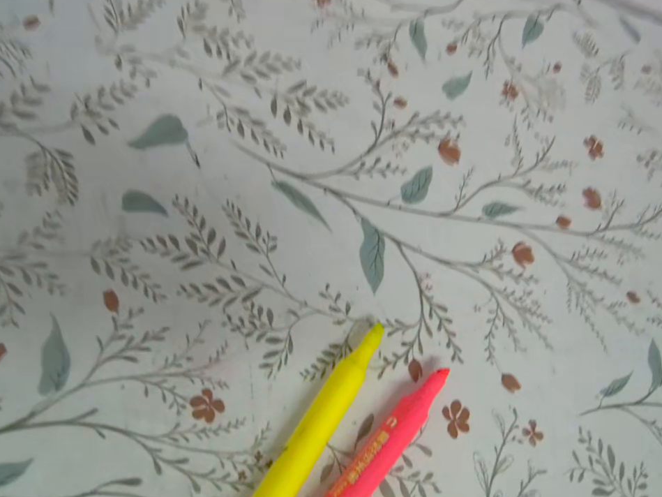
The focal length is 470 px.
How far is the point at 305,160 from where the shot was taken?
0.269 m

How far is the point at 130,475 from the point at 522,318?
21.9cm

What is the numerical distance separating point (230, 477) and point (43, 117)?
0.189 metres

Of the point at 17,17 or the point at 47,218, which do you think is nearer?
the point at 47,218

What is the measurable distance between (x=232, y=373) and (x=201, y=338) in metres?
0.021

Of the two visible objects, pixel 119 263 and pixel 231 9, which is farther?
pixel 231 9

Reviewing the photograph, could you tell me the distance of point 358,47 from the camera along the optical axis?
1.008 feet

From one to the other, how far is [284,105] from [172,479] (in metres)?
0.194

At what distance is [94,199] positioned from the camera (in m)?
0.228

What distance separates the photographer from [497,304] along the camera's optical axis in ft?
0.902

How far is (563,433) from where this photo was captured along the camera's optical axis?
0.260 m

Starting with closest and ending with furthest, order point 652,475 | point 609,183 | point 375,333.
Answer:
point 375,333 < point 652,475 < point 609,183

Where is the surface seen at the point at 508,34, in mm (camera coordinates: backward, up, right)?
(-353, 146, 129)

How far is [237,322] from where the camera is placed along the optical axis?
22.8 cm

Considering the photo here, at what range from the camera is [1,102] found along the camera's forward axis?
0.753ft

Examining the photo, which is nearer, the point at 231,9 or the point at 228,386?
the point at 228,386

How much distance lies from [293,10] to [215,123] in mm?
96

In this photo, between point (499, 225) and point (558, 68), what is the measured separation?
0.465ft

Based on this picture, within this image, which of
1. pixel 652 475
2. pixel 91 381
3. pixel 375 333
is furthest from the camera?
pixel 652 475

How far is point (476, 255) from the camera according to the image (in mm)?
282

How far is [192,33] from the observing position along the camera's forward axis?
0.275 metres

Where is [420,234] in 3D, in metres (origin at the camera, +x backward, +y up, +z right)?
(-0.275, 0.007, 0.050)

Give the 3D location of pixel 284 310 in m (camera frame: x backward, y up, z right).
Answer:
(-0.237, -0.030, -0.025)
